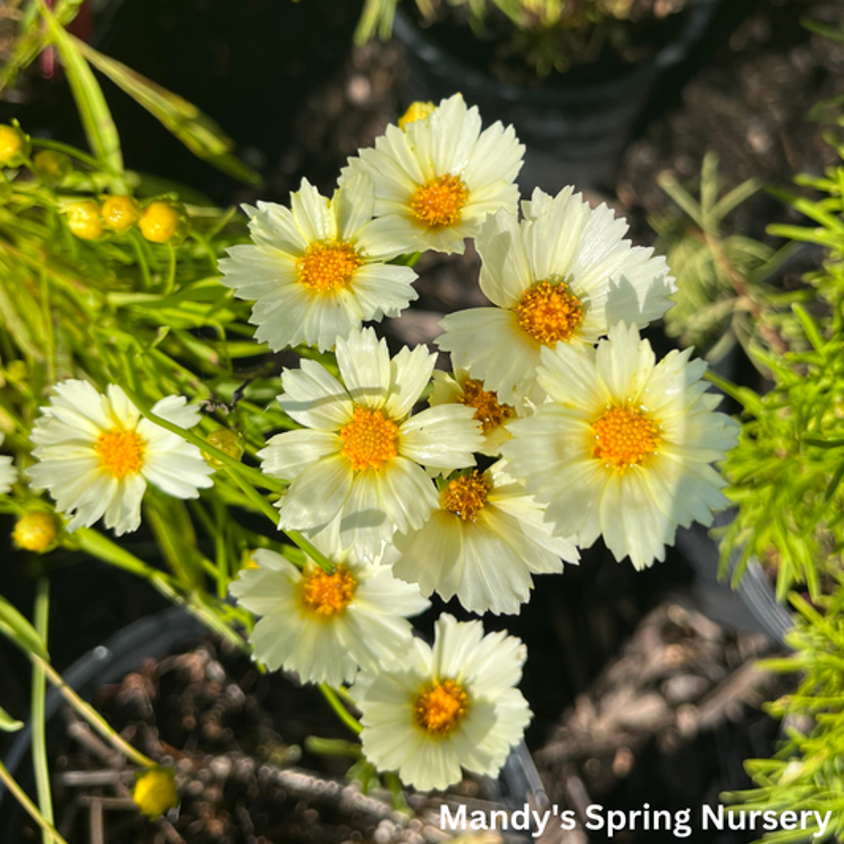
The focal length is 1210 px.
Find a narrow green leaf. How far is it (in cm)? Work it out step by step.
Position in the image: (174, 116)
Opposite edges: (72, 37), (260, 182)
Size in pixels = √((260 - 72)² + (182 - 37)²) = 237 px
Real size ≈ 6.1 cm
Depth = focal length × real size / size in pixels = 1210 × 6.1 / 237 = 31.1 cm
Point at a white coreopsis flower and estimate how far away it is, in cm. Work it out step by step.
Position in the image: (623, 444)
Opposite edges: (578, 349), (664, 558)
Size in pixels = √((664 - 578)² + (558 - 349)²) = 226 px
Real size ≈ 4.0 cm
Depth = focal length × real size / size in pixels = 1210 × 4.0 / 226 = 21.4 cm
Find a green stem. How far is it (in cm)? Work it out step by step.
Position in the image: (38, 711)
Opposite edges: (41, 578), (45, 841)
Size in pixels = √((45 - 41)² + (841 - 578)²) = 263 px
Real size ≈ 5.8 cm
Depth = focal length × real size / size in pixels = 1210 × 5.8 / 263 = 26.7 cm
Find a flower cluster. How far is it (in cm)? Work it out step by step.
Position in the image: (412, 463)
Opposite edges: (260, 659), (596, 209)
Size in pixels = √((596 - 260)² + (659 - 209)²) = 562 px
Real size ≈ 10.4 cm
Depth = focal length × real size / size in pixels = 1210 × 10.4 / 562 = 22.4 cm
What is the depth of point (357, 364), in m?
0.217
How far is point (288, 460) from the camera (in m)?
0.218
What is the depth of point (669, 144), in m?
0.459
